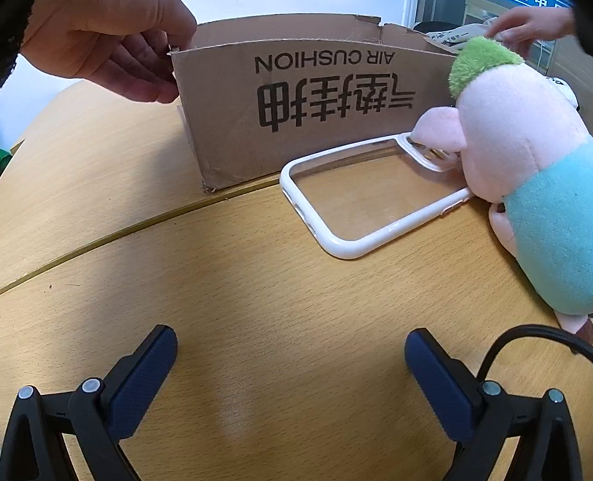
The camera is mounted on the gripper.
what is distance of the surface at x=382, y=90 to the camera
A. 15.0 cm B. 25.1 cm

A. 15.0 cm

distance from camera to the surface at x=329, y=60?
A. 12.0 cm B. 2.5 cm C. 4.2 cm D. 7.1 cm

A. 12.0 cm

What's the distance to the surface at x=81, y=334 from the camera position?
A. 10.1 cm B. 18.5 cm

A. 10.1 cm

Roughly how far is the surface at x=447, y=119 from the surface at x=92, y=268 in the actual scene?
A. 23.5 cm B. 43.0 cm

A. 23.5 cm

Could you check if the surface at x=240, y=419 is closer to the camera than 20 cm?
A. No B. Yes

B. Yes

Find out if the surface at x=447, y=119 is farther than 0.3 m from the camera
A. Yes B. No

B. No

